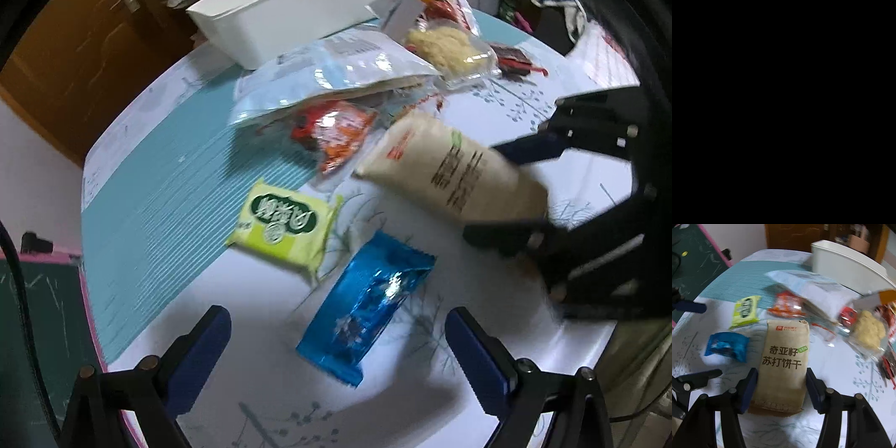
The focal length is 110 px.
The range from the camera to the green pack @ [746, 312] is 144 millimetres.
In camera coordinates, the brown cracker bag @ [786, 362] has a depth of 112 millimetres.
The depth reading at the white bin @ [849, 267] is 162 millimetres.
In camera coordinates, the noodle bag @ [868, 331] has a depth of 111 millimetres.
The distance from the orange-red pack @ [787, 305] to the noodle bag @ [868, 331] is 120 millimetres.
